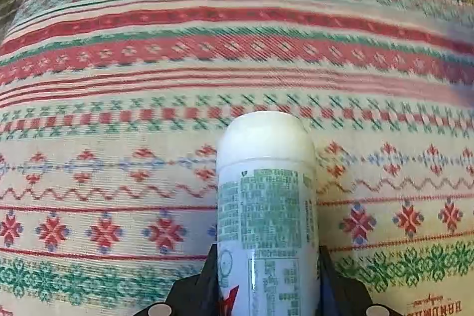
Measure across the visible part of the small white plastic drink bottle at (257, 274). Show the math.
Actual span ≈ 3.5 cm
Endpoints: (217, 276), (319, 272)
Span in pixels = √((319 − 217)² + (276 − 272)²) = 102 px
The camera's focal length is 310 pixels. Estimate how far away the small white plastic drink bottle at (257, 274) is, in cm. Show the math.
Depth = focal length × actual span / span in pixels = 310 × 3.5 / 102 = 10.6 cm
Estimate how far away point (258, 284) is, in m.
0.093
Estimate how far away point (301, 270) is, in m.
0.097
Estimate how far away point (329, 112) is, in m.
0.151
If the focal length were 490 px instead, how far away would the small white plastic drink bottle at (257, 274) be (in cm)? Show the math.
Depth = focal length × actual span / span in pixels = 490 × 3.5 / 102 = 16.8 cm
